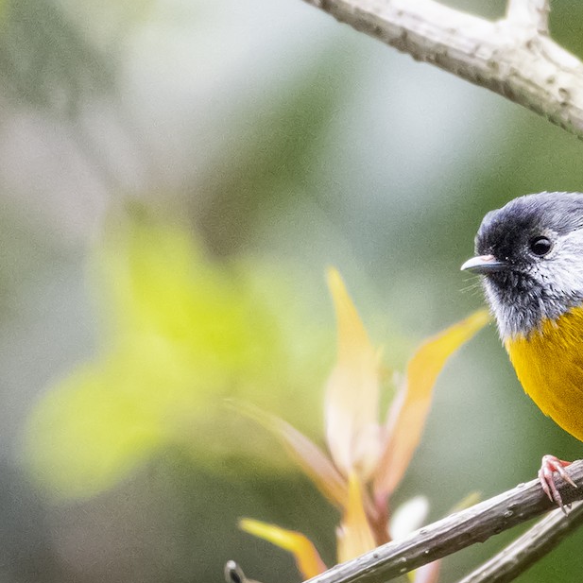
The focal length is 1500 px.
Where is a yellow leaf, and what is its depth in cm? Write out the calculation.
Pixel: (352, 389)
Edge pixels: (336, 272), (364, 478)
Span in the image = sqrt((364 - 336)^2 + (478 - 272)^2) = 208 px
Real span ≈ 4.7 cm
Depth = focal length * real span / span in the image = 1500 * 4.7 / 208 = 33.9 cm
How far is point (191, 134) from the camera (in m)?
0.475
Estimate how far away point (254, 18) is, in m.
0.473
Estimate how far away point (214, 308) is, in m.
0.386
